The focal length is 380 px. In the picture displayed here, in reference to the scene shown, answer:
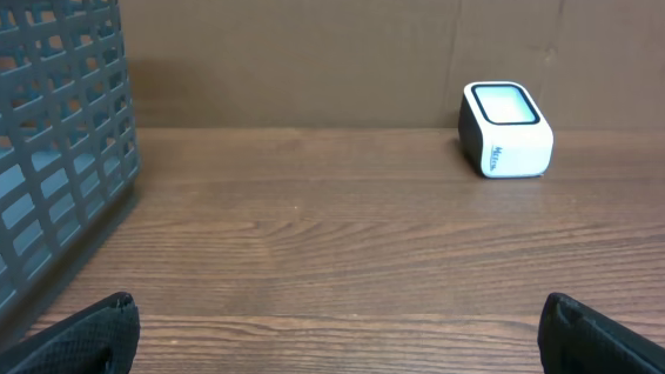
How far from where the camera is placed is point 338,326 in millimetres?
291

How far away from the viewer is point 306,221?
0.40m

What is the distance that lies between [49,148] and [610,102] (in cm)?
72.8

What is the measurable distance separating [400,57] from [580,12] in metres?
0.26

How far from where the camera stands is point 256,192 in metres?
0.45

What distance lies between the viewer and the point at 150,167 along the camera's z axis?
1.664 feet

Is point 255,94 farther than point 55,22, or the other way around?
point 255,94

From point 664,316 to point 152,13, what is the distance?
680 millimetres

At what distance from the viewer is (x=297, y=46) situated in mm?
565

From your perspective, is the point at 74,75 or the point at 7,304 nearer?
the point at 7,304

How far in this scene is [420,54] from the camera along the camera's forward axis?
56.5 cm

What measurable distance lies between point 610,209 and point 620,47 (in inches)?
11.42

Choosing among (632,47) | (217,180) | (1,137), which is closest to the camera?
(1,137)

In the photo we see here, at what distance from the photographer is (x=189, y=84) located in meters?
0.60

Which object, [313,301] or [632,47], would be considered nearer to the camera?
[313,301]

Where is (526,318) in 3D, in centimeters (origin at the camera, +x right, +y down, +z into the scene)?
(15.2, 10.2, 29.7)

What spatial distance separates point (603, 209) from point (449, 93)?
0.27 metres

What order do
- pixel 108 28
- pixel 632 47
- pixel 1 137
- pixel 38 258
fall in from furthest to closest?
pixel 632 47, pixel 108 28, pixel 38 258, pixel 1 137

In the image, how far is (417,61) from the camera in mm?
570

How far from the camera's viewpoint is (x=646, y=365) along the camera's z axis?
6.3 cm

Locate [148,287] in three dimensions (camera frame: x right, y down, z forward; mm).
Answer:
(-156, 85, 325)

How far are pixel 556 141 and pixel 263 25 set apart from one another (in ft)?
1.54

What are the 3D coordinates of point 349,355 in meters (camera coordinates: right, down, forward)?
(0.012, 0.119, 0.270)
